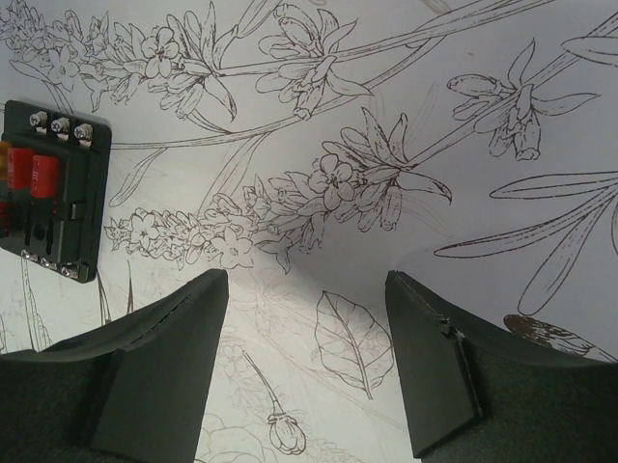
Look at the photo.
Could you tell me how far to the left or right the small red fuse at pixel (45, 166) is from the fingers?
a) left: 11 cm
b) right: 11 cm
a) left: 11 cm

Tell me whether the jaws would still fall short of the small red fuse at pixel (45, 166) once pushed 10 cm along their axis.
a) Yes
b) No
b) No

